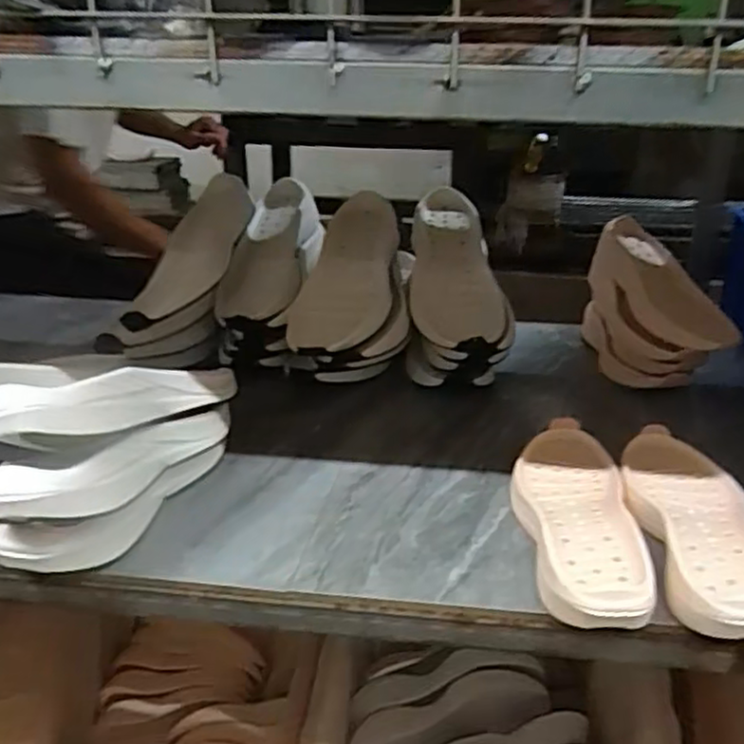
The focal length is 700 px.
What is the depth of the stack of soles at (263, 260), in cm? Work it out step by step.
Edge pixels: (288, 177), (230, 364)
True span ≈ 26.4 cm
Span in pixels = sqrt((288 - 230)^2 + (364 - 177)^2) = 196 px
Distance = focal length * true span / span in pixels = 700 * 26.4 / 196 = 94.3 cm
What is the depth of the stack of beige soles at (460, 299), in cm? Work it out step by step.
Edge pixels: (452, 186), (444, 385)
True span ≈ 25.8 cm
Span in pixels = sqrt((452 - 444)^2 + (385 - 186)^2) = 199 px
Distance = focal length * true span / span in pixels = 700 * 25.8 / 199 = 90.8 cm
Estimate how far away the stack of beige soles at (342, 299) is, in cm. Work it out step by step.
Edge pixels: (393, 209), (314, 378)
True span ≈ 24.3 cm
Span in pixels = sqrt((393 - 314)^2 + (378 - 209)^2) = 187 px
Distance = focal length * true span / span in pixels = 700 * 24.3 / 187 = 91.0 cm
